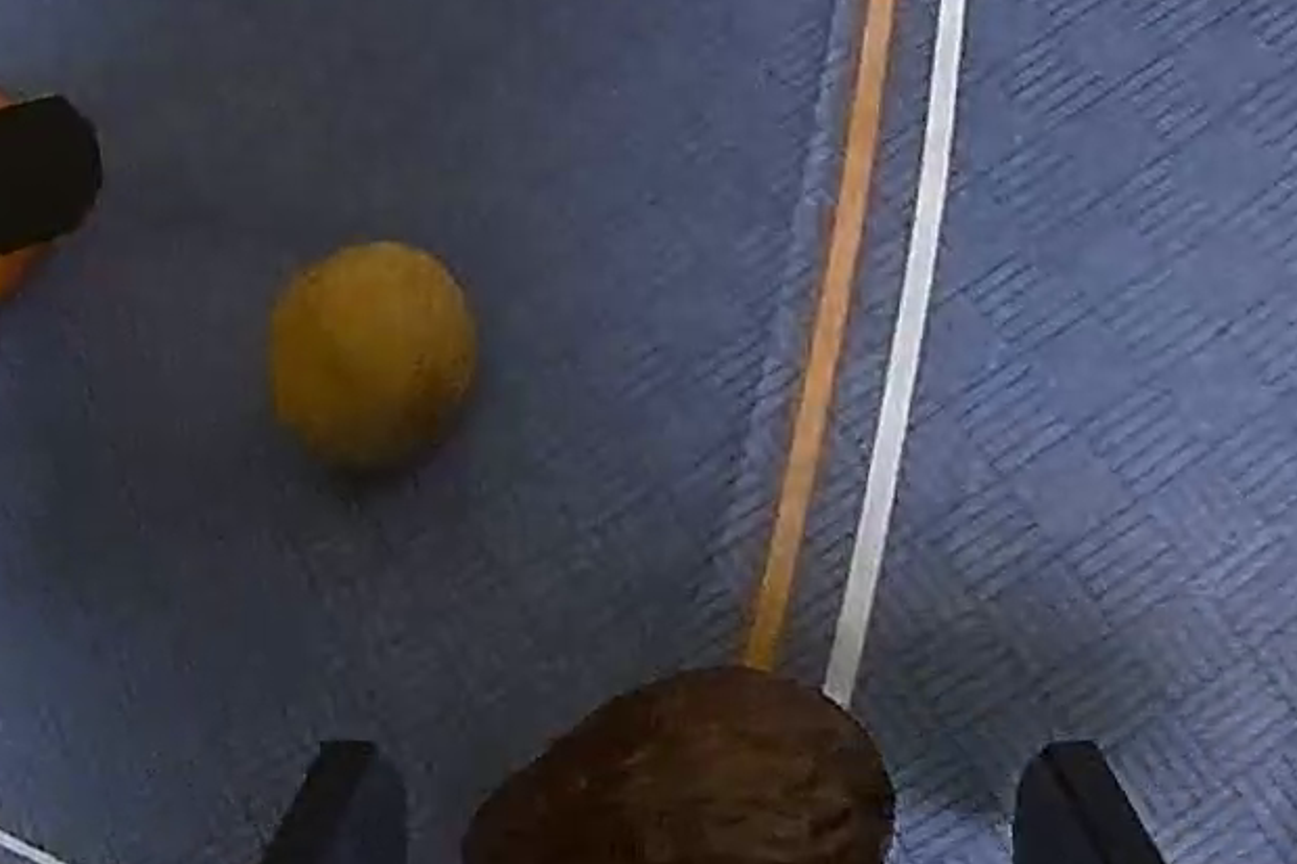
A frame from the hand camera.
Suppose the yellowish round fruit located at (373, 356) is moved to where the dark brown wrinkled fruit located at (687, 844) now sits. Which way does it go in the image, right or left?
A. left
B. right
B
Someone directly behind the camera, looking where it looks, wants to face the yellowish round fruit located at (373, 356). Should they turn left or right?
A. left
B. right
A
